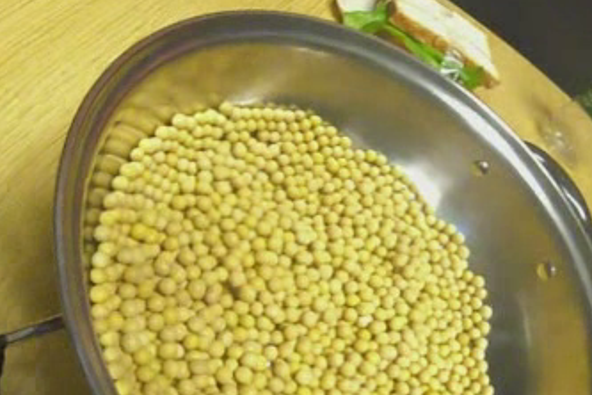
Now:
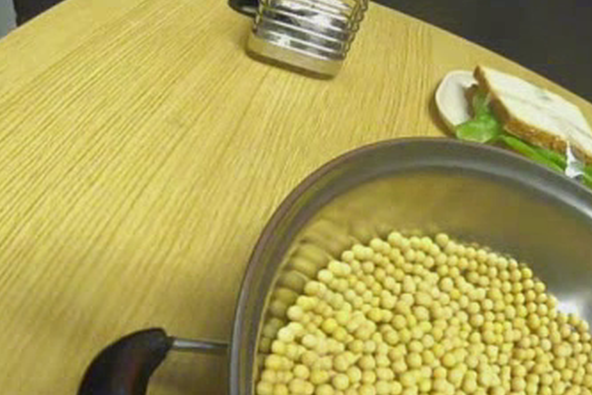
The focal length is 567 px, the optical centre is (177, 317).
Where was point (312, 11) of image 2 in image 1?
out of view
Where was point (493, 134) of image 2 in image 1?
[376, 24]
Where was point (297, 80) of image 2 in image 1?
out of view
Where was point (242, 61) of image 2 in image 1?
out of view
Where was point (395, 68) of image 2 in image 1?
out of view
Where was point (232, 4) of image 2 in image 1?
out of view
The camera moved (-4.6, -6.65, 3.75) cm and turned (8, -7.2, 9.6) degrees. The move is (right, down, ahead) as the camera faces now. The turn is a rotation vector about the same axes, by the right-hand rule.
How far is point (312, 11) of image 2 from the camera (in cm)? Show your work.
In image 1: out of view, so can't triangulate
Estimated depth ~ 25.3 cm
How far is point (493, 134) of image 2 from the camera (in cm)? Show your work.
In image 1: (376, 24)
Lens distortion: too large to triangulate
Estimated depth ~ 25.1 cm
